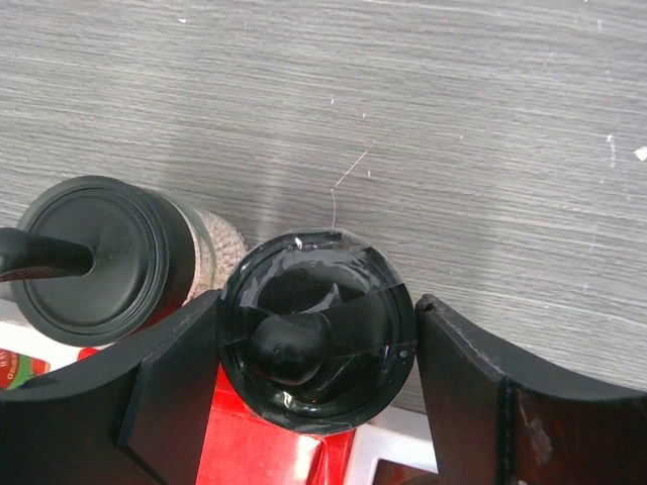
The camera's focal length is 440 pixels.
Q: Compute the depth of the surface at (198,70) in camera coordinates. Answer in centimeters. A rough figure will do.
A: 27 centimeters
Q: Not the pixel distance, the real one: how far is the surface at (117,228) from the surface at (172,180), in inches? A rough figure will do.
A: 5 inches
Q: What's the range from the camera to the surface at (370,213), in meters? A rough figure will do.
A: 0.26 meters
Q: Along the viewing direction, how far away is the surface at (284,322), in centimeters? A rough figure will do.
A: 13 centimeters
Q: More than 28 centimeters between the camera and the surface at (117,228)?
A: nope
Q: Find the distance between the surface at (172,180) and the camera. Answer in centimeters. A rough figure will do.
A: 27 centimeters
